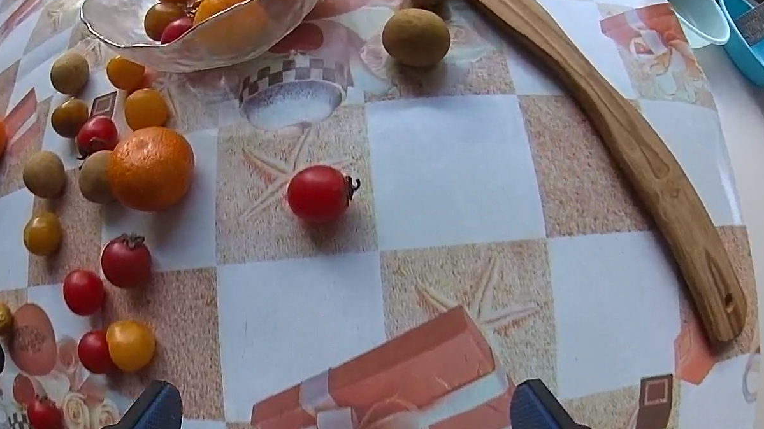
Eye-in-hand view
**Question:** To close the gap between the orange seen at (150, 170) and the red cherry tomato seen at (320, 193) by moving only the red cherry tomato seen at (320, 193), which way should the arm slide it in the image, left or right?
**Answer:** left

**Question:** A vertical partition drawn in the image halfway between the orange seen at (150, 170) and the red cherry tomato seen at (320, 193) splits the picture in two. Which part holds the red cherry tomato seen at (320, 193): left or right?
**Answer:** right

